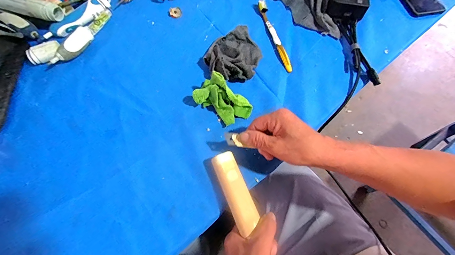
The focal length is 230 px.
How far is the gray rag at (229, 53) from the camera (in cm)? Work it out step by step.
Endpoints: (210, 72), (256, 44)
Real size ≈ 10.5 cm
Size in the image = √((256 − 210)² + (72 − 44)²) = 54 px
Distance from the camera = focal length × real size / size in the image = 230 × 10.5 / 54 = 44.7 cm
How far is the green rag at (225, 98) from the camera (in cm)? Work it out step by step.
Endpoints: (205, 79), (246, 119)
Real size ≈ 9.7 cm
Size in the image = √((246 − 205)² + (119 − 79)²) = 57 px
Distance from the camera = focal length × real size / size in the image = 230 × 9.7 / 57 = 39.1 cm
